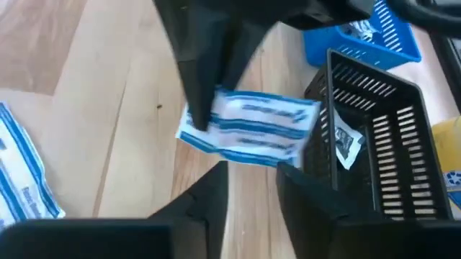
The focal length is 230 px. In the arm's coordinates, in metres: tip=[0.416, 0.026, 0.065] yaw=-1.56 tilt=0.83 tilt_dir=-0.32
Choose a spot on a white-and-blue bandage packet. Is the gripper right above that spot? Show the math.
White-and-blue bandage packet: pixel (256, 143)
Spot straight below the gripper: (210, 193)
Error right in the image ≈ 0.001 m
Error up in the image ≈ 0.013 m
Image right, in the arm's axes = (cos(yaw), sin(yaw)) = (cos(-1.56), sin(-1.56)) = (0.011, -1.000)
Image up, in the arm's axes = (-sin(yaw), cos(yaw)) = (1.000, 0.011)
Move = error right * image right + error up * image up = 0.001 * (0.011, -1.000) + 0.013 * (1.000, 0.011) = (0.013, -0.001) m
Target = tip + move = (0.416, 0.026) + (0.013, -0.001) = (0.429, 0.025) m
Length of the move = sqrt(0.013^2 + (-0.001)^2) = 0.013 m
Lined up (within 0.02 m)? 0.013 < 0.02, so yes
